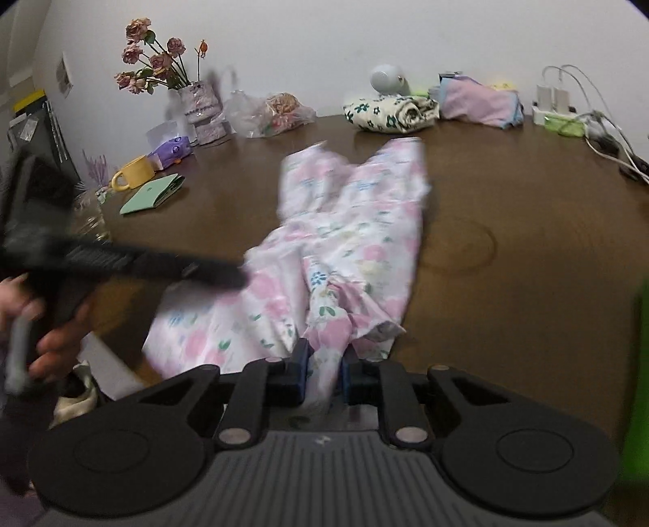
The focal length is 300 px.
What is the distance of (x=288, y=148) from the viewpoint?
58.3 cm

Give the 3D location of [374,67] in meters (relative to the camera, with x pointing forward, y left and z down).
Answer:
(0.651, -0.126, -0.553)

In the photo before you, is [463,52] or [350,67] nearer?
[463,52]

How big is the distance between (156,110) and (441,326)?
1.511 m

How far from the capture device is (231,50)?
0.776m

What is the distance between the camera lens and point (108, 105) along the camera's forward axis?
1248 millimetres

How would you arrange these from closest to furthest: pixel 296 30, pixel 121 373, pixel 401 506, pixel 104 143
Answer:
pixel 401 506 → pixel 121 373 → pixel 296 30 → pixel 104 143

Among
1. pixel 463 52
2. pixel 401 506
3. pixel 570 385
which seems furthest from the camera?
pixel 463 52

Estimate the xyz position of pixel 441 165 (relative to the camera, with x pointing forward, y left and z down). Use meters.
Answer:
(0.361, -0.152, -0.149)

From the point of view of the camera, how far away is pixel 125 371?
0.205 meters

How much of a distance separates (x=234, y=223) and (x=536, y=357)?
0.338 metres

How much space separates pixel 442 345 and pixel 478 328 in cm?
2.6

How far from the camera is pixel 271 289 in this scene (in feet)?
0.546

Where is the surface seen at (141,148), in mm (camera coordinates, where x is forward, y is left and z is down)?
(1345, 1024, -713)

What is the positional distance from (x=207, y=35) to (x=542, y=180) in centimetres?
110.9

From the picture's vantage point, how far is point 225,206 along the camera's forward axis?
40.8 cm

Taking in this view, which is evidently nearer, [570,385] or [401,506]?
[401,506]

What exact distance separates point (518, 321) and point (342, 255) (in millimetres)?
121

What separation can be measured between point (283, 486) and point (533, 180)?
0.388 m

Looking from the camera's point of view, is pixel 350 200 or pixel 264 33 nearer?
pixel 350 200

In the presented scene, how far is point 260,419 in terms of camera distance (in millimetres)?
61

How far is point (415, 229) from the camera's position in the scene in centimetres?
20.4

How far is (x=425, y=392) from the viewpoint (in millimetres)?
81
